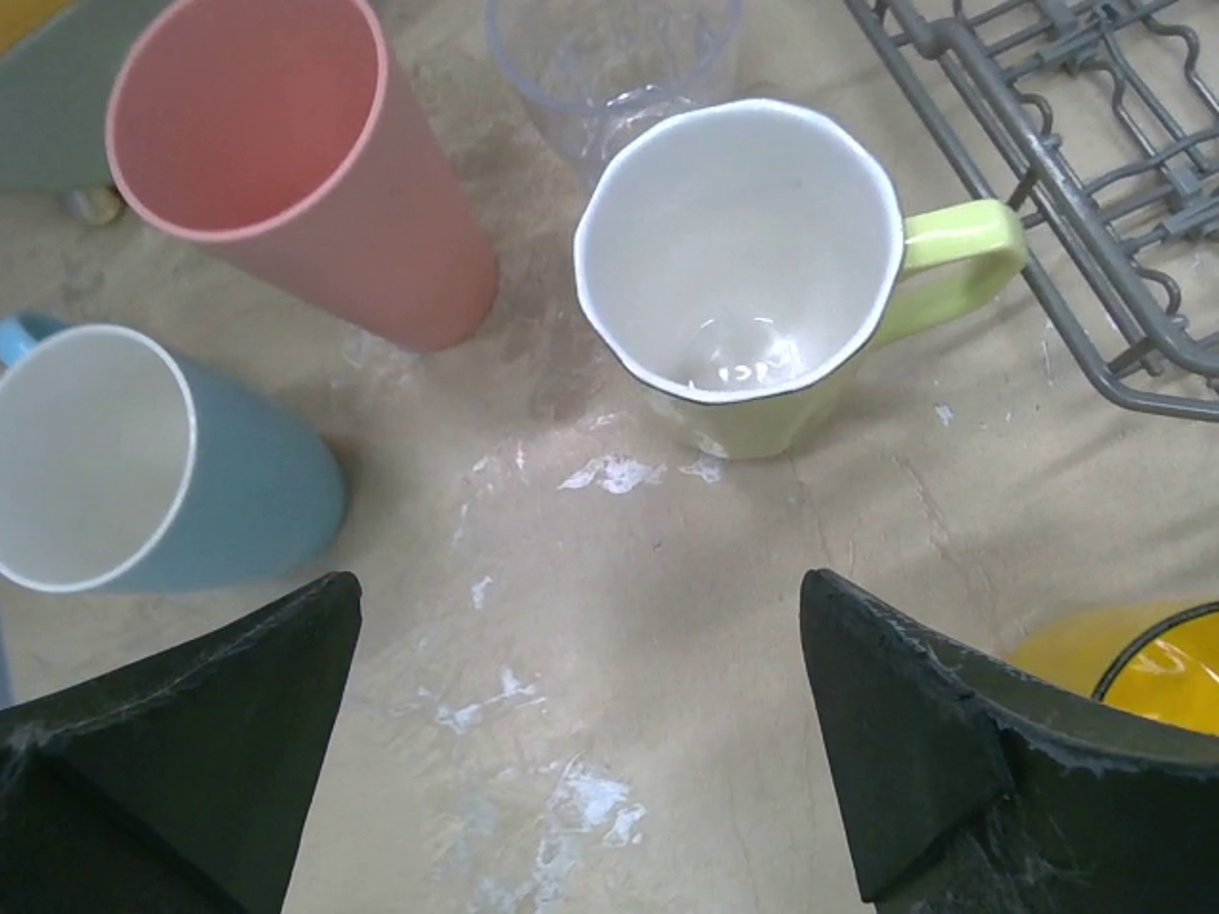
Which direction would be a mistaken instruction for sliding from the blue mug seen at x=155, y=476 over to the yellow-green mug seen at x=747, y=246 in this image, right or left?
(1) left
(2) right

1

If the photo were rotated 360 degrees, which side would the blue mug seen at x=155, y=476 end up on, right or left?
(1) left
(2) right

1

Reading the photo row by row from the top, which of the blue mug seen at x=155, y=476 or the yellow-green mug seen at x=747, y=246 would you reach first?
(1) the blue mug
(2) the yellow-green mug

2

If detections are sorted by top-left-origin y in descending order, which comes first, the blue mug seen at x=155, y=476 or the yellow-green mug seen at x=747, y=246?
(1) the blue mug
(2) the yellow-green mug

1

